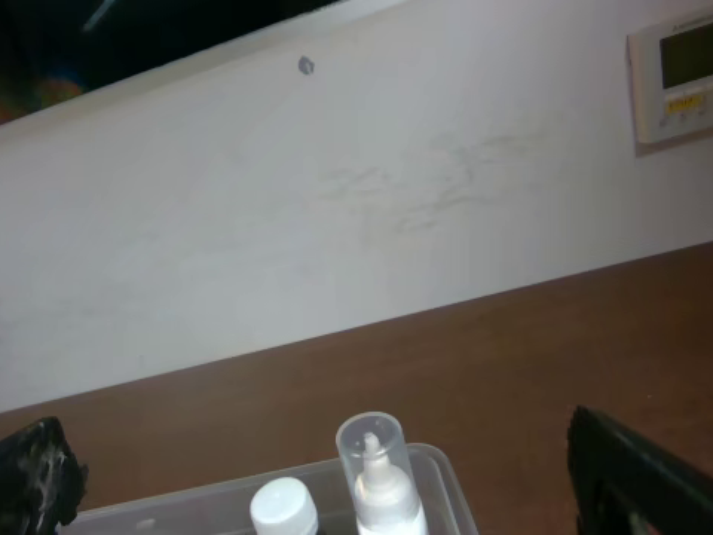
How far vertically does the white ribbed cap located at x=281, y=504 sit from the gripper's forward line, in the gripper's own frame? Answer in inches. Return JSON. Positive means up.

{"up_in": -5.0}

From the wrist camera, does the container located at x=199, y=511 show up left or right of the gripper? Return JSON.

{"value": "left"}

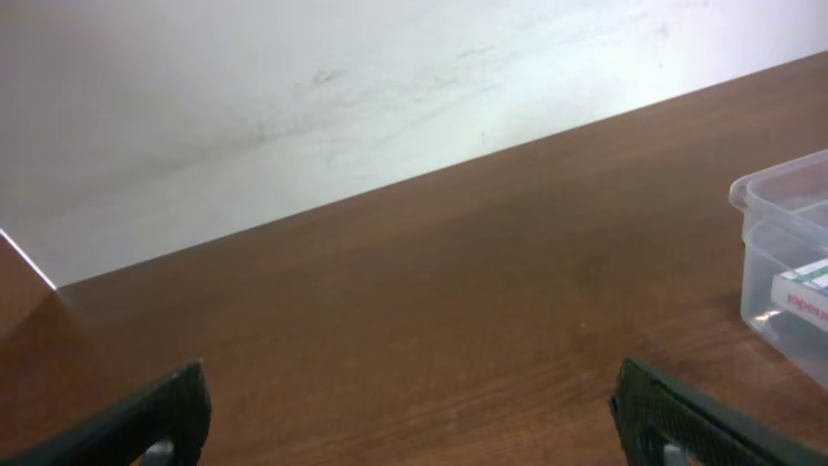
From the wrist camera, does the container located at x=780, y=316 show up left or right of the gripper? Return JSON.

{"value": "right"}

